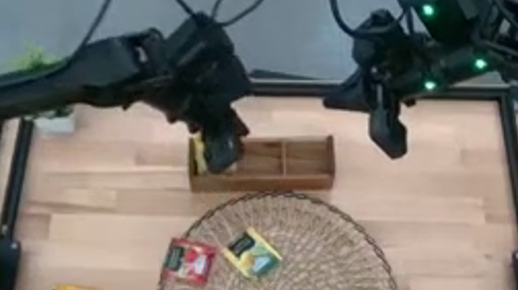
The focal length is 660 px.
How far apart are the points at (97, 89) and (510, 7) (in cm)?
44.6
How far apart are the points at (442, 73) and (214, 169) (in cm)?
31.5
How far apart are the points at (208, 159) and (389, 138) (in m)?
0.26
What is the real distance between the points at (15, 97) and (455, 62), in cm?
46.4
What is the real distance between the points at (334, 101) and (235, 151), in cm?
14.4
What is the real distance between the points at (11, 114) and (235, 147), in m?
0.27
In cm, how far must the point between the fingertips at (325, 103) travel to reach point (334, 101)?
2.1
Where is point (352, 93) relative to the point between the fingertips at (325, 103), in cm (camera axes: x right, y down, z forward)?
2.6, -0.6, -4.1
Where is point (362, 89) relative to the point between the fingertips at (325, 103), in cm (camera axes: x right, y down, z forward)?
3.4, -0.6, -6.8
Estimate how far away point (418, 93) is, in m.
0.72
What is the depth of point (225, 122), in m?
0.87
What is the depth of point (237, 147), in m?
0.84
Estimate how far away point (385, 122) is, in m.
0.69
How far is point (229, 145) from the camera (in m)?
0.84
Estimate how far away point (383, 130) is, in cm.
68.4
